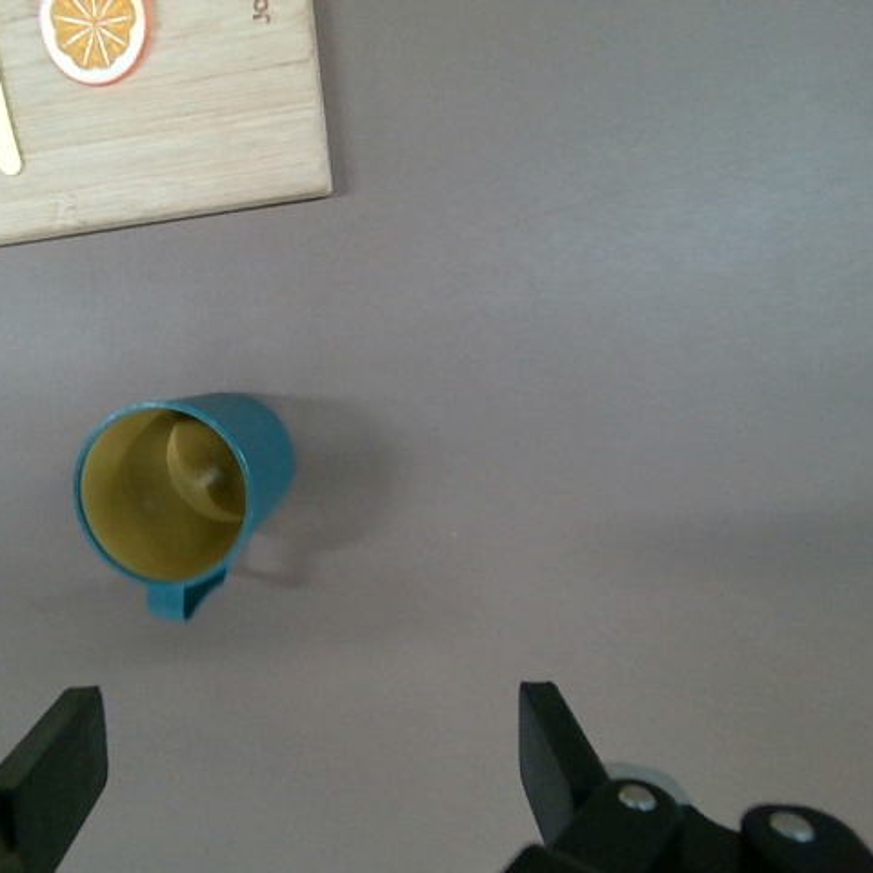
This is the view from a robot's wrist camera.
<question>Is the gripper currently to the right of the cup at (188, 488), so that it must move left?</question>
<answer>yes</answer>
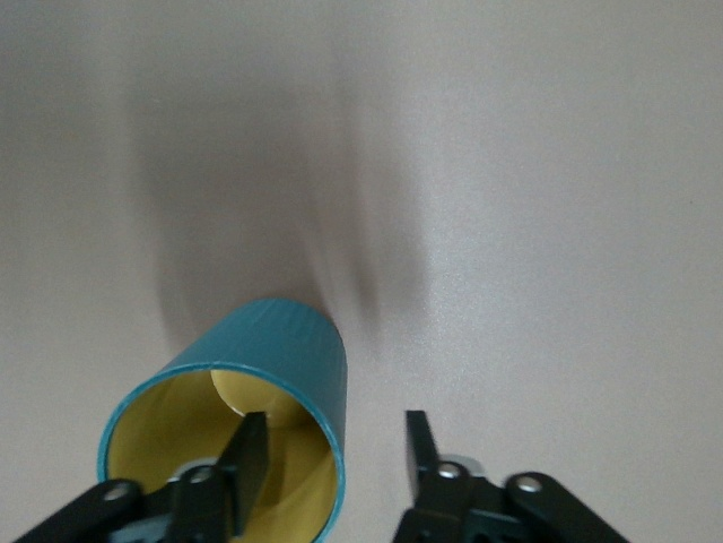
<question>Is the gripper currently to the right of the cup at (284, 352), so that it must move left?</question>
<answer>yes</answer>
